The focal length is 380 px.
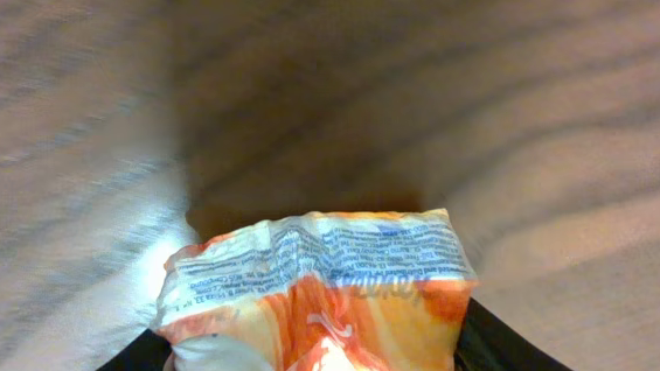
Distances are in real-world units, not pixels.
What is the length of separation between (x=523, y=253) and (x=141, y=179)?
10.4 centimetres

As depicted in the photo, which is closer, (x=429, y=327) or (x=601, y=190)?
(x=429, y=327)

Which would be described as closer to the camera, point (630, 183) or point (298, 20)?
point (298, 20)

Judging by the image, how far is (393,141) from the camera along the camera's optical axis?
9.3cm

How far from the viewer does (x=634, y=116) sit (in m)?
0.099

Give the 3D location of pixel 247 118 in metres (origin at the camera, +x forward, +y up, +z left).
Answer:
(0.086, 0.015, 0.019)

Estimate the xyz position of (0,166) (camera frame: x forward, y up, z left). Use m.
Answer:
(0.083, 0.004, 0.076)

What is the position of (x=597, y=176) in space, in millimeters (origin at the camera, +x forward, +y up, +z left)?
(104, 2, -71)

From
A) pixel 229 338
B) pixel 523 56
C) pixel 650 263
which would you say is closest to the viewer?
pixel 229 338

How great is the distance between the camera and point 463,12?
0.084m

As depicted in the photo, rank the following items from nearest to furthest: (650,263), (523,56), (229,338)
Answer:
(229,338) → (523,56) → (650,263)

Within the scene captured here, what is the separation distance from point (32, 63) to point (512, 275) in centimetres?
13.2

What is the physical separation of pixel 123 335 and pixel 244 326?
5.6 centimetres

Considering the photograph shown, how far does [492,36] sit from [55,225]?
0.113 metres

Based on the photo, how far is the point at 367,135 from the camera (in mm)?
91

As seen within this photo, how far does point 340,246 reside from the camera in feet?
0.251

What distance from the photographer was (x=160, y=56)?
7.9 centimetres

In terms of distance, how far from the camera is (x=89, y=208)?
0.089 m

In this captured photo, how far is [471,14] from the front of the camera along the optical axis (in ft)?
0.277

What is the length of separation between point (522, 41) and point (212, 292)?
0.285 ft

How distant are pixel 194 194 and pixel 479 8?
78 millimetres

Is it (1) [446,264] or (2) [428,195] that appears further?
(2) [428,195]

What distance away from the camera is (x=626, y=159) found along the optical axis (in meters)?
0.103
